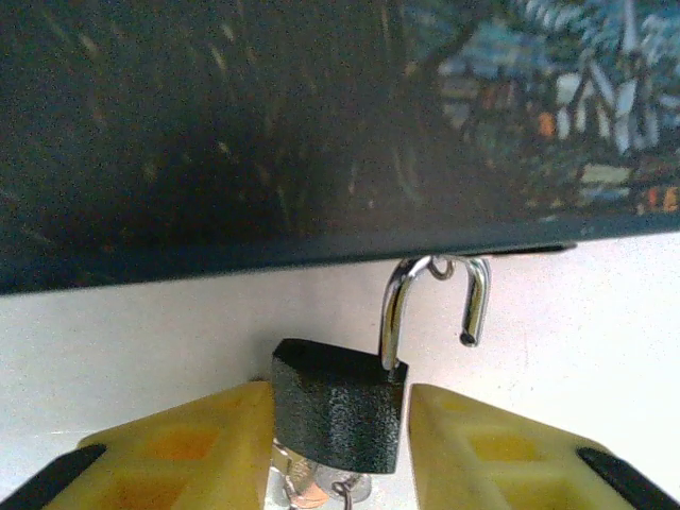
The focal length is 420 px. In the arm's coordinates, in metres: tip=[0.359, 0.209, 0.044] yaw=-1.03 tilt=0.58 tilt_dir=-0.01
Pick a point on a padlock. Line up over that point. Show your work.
Padlock: pixel (338, 413)
Going straight down, the gripper lands at: (344, 404)
Error right in the image ≈ -0.002 m
Error up in the image ≈ -0.001 m
Image right, in the arm's axes = (cos(yaw), sin(yaw)) = (cos(-1.03), sin(-1.03)) = (0.515, -0.857)
Image up, in the arm's axes = (-sin(yaw), cos(yaw)) = (0.857, 0.515)
Move = error right * image right + error up * image up = -0.002 * (0.515, -0.857) + (-0.001) * (0.857, 0.515) = (-0.002, 0.001) m
New position = tip + move = (0.359, 0.209) + (-0.002, 0.001) = (0.357, 0.210) m
Distance to move = sqrt((-0.002)^2 + 0.001^2) = 0.002 m
Lined up to begin with (within 0.02 m)? 0.002 < 0.02, so yes
